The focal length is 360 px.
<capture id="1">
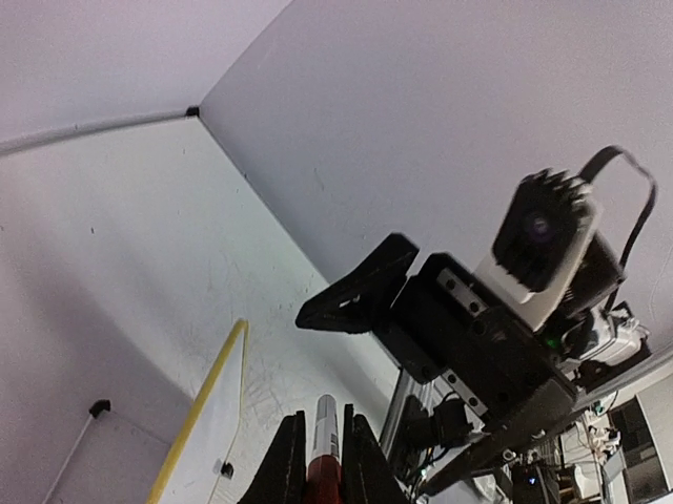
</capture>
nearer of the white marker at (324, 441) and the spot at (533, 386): the white marker at (324, 441)
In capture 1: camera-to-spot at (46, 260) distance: 32.3 cm
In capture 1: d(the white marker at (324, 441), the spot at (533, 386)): 13.6 cm
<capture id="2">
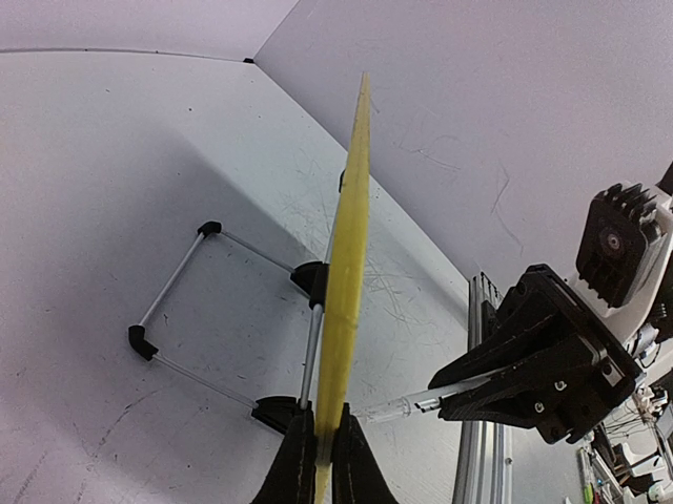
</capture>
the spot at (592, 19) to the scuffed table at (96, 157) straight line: 87.9 cm
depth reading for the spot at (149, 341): 22.0 cm
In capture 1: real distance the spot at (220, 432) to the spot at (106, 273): 24.3 cm
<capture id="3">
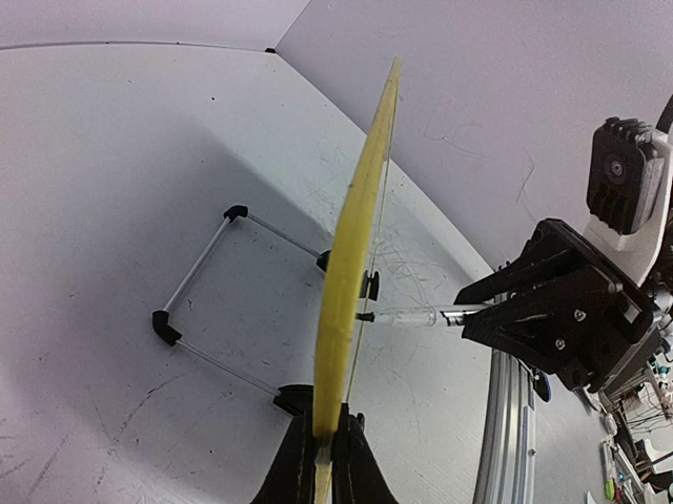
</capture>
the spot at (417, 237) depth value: 56.5 cm
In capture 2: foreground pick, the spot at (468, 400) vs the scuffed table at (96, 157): the spot at (468, 400)
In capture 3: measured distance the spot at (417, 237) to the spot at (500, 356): 23.2 cm
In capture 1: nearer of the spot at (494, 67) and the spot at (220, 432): the spot at (220, 432)
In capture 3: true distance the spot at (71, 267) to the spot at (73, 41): 38.7 cm
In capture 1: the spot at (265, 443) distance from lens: 41.9 cm
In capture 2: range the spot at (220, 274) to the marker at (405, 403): 21.3 cm
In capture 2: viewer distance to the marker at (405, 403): 14.1 cm
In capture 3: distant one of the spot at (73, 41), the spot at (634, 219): the spot at (73, 41)
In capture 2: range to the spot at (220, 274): 30.6 cm
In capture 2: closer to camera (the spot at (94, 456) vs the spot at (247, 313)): the spot at (94, 456)
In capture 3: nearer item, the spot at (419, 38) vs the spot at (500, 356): the spot at (500, 356)
